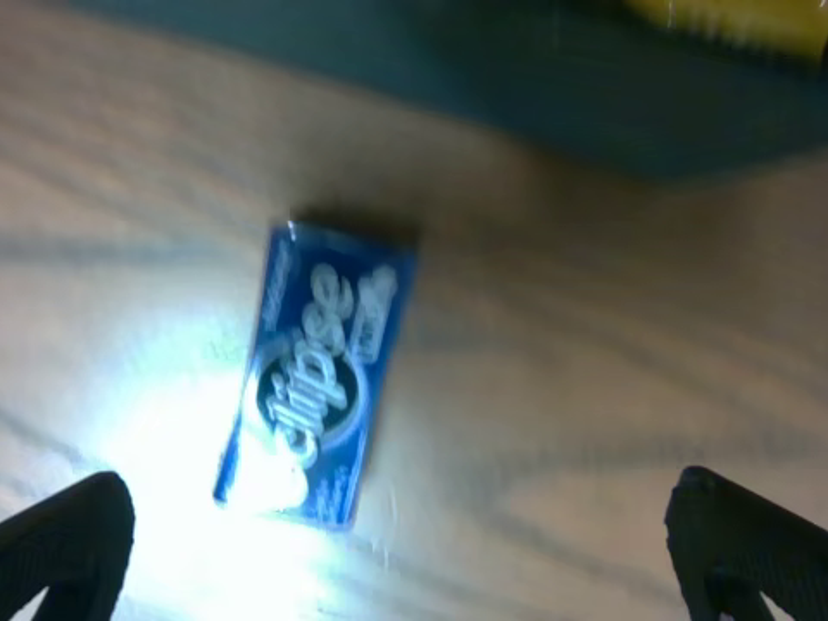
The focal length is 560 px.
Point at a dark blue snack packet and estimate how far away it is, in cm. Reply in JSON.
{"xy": [337, 290], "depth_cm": 14.2}
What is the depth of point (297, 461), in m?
0.147
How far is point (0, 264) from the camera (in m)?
0.162
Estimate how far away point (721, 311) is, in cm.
17.0
